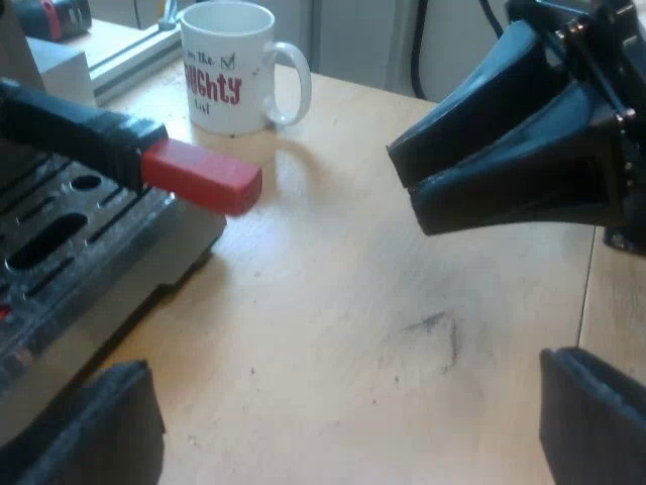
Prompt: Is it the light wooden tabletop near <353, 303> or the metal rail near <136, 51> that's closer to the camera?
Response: light wooden tabletop

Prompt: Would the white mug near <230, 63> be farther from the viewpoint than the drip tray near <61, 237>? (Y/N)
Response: Y

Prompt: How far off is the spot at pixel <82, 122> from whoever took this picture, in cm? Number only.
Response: 27

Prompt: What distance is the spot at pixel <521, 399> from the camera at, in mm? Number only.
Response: 360

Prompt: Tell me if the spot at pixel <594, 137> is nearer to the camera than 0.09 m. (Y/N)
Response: N

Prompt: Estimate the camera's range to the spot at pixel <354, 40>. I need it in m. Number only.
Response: 1.29

